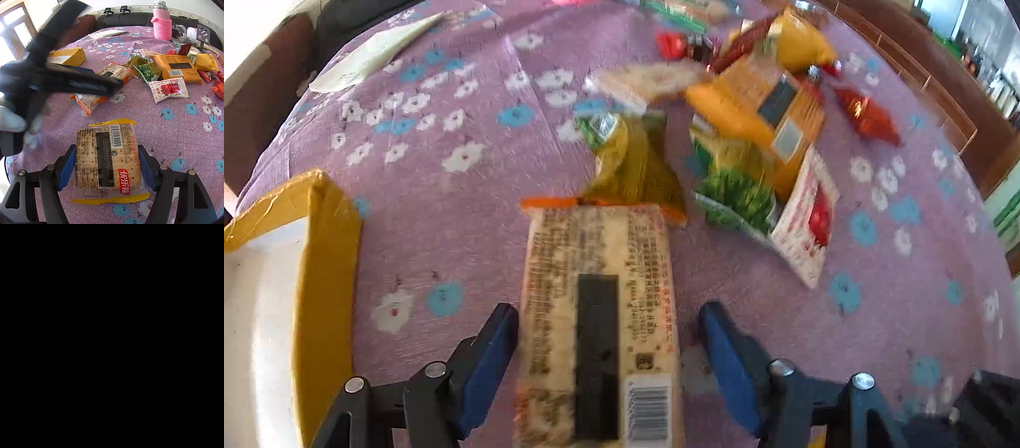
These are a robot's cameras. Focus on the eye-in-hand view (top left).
Is the orange-edged packet located at x=115, y=71 nearer the camera than the yellow-edged cracker packet located at x=110, y=162, or is it the reverse?
A. the yellow-edged cracker packet
B. the orange-edged packet
Answer: A
Report the point-to-point distance between the yellow-edged cracker packet located at x=110, y=162 and the orange-edged packet located at x=115, y=71.
A. 8 cm
B. 4 cm
C. 16 cm
Answer: C
closer to camera: the spot at x=111, y=117 or the spot at x=101, y=189?
A. the spot at x=111, y=117
B. the spot at x=101, y=189
Answer: B
Estimate the camera's range to the spot at x=75, y=153.
A. 10 cm
B. 6 cm
Answer: A
